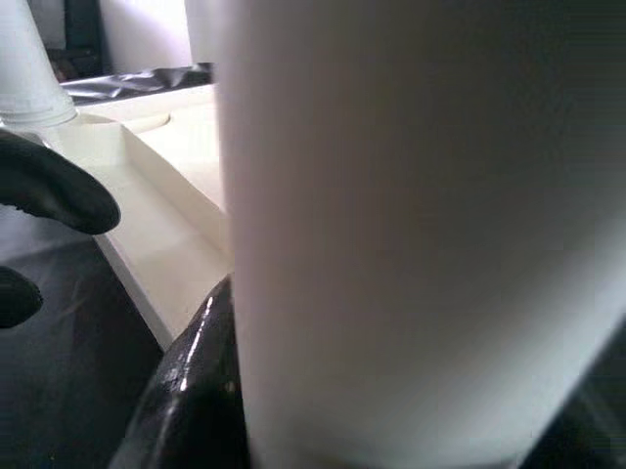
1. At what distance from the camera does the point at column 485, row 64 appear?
3.6 centimeters
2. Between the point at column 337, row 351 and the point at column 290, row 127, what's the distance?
3.1 centimeters
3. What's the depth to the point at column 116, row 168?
29.9 centimeters
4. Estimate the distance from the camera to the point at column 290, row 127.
4.2 centimeters
